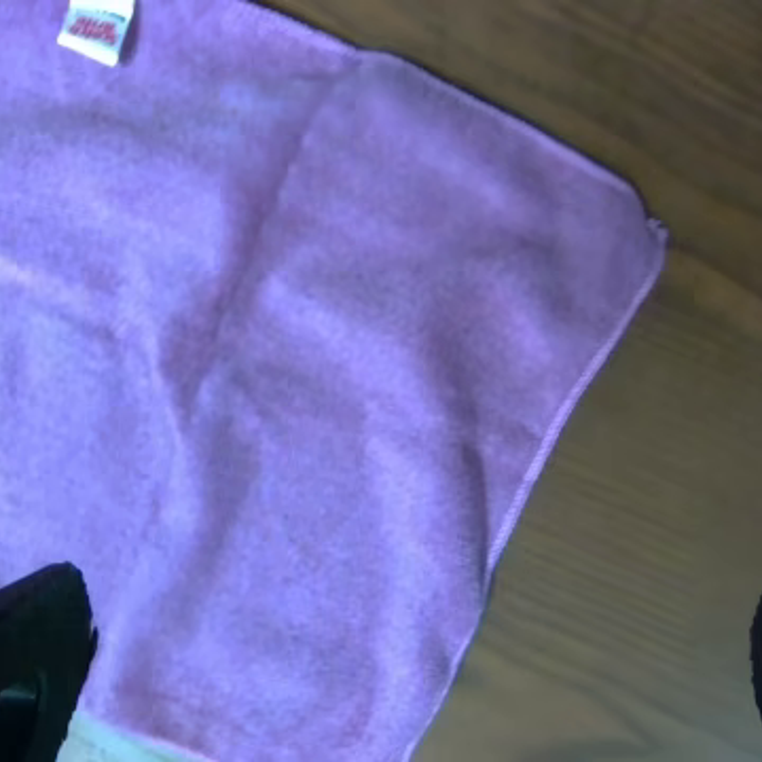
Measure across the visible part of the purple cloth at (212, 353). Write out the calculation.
Physical size ~ 25.5 cm
Opposite edges: (101, 632), (337, 43)
Size in pixels = sqrt((337 - 101)**2 + (632 - 43)**2) = 635 px
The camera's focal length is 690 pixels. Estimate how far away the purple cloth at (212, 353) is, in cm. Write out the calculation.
Distance from the camera = focal length * physical size / size in pixels = 690 * 25.5 / 635 = 27.7 cm
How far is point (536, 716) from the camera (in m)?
0.30
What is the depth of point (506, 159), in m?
0.27
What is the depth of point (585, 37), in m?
0.27
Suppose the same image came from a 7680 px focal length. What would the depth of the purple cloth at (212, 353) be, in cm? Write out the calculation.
Distance from the camera = focal length * physical size / size in pixels = 7680 * 25.5 / 635 = 308.4 cm
